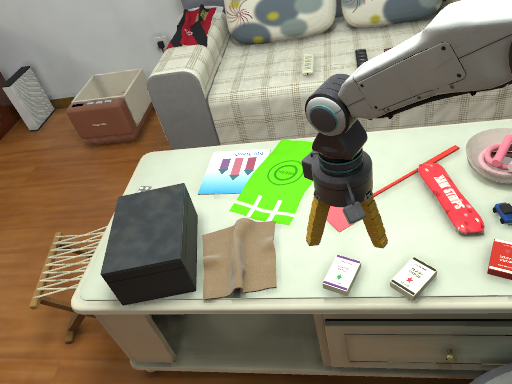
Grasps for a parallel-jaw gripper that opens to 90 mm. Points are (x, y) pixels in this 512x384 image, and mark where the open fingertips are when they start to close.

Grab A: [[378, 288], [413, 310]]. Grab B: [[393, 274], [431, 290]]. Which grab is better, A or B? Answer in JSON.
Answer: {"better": "B", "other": "misses"}

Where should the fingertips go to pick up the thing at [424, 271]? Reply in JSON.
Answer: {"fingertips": [[398, 270], [430, 289]]}

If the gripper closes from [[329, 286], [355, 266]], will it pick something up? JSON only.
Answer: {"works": false, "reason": "too_narrow"}

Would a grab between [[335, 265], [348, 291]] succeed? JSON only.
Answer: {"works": false, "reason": "too_narrow"}

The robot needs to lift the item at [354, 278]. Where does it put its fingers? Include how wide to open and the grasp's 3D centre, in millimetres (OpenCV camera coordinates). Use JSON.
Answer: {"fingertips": [[326, 271], [359, 282]], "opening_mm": 81, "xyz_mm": [201, 197, 1003]}

